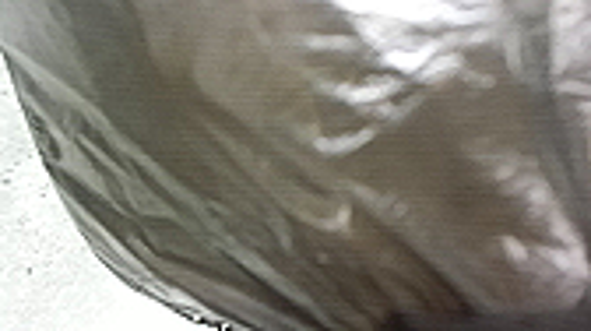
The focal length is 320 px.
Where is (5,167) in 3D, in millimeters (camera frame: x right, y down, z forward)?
(-560, 4, 616)

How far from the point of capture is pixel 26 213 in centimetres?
62.3

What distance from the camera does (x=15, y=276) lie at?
616 mm

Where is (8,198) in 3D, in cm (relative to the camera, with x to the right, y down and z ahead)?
(-55.4, 6.5, 61.6)

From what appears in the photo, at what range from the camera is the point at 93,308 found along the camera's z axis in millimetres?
650

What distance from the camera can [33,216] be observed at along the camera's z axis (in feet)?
2.056

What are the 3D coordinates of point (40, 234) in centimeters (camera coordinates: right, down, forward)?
(-50.3, 13.6, 62.9)

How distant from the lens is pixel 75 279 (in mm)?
643

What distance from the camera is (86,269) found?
648 millimetres

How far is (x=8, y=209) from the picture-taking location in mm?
615

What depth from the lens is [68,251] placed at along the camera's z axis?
641mm

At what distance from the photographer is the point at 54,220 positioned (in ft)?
2.086

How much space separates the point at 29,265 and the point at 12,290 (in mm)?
53
